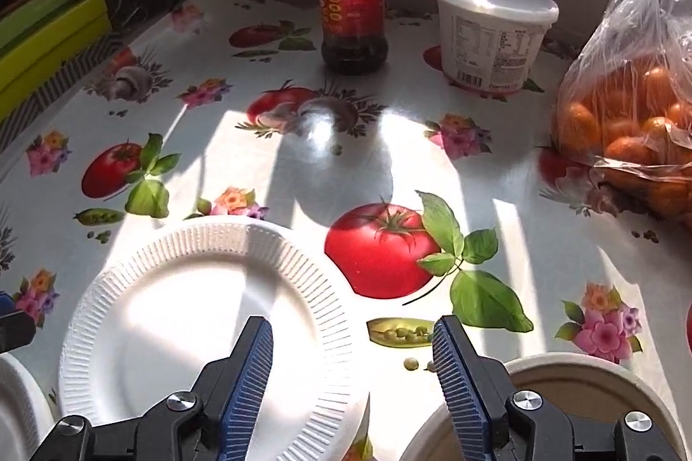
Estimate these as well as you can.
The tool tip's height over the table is 2.6 inches.
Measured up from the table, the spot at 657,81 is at 3.2 inches.
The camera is 7.5 inches above the table.
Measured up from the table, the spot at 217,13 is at 0.7 inches.
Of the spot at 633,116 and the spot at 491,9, the spot at 491,9 is higher.
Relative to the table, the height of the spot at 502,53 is 1.8 inches.
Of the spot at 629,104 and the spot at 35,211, the spot at 35,211 is lower.
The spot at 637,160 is 1.3 inches above the table.
